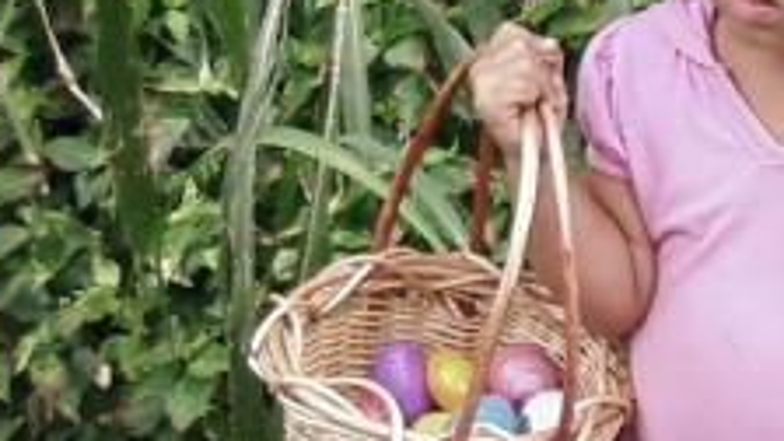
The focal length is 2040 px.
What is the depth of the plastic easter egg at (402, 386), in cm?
164.9
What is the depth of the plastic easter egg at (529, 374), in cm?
164.5
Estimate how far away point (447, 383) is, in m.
1.648
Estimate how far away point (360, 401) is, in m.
1.594
